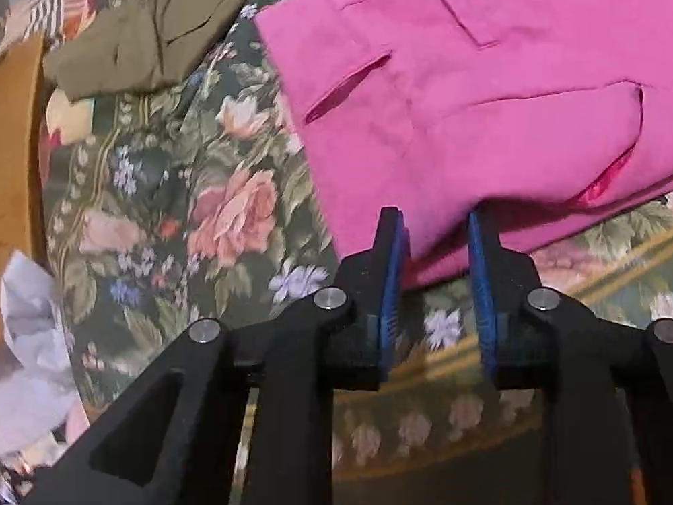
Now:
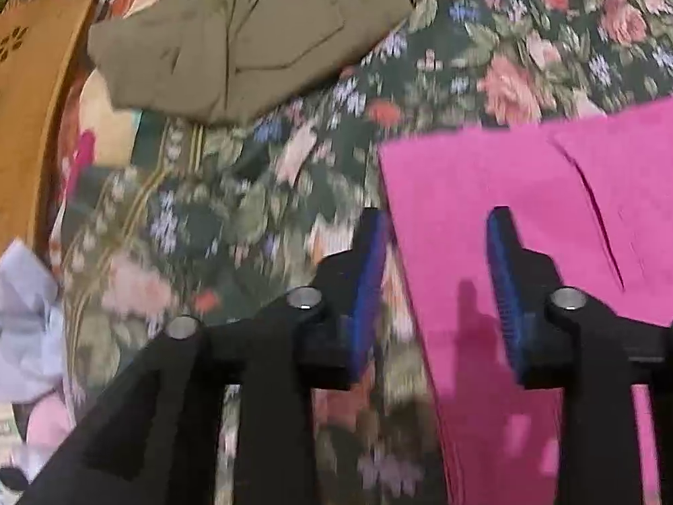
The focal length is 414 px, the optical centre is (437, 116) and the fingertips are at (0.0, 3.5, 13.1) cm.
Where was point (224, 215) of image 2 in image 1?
[171, 148]
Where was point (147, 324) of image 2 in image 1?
[117, 255]
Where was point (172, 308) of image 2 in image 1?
[140, 242]
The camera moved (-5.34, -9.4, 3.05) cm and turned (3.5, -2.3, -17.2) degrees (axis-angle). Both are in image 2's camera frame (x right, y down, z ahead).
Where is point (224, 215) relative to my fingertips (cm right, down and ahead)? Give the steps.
Match in image 1: (171, 148)
Lens distortion: too large to triangulate
Depth ≈ 27.9 cm
Right of the camera ≈ -16.2 cm
Down from the camera ≈ 7.6 cm
Offset = (right, down, depth) - fingertips = (-16.2, 7.6, 27.9) - (0.0, 3.5, 13.1) = (-16.2, 4.1, 14.8) cm
If I closed now, would that point be between the fingertips? no
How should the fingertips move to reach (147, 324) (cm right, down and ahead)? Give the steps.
Match in image 1: (117, 255)
Lens distortion: too large to triangulate
Depth ≈ 19.5 cm
Right of the camera ≈ -19.0 cm
Down from the camera ≈ 13.7 cm
Offset = (right, down, depth) - fingertips = (-19.0, 13.7, 19.5) - (0.0, 3.5, 13.1) = (-19.0, 10.2, 6.4) cm
If I closed now, would that point be between the fingertips? no
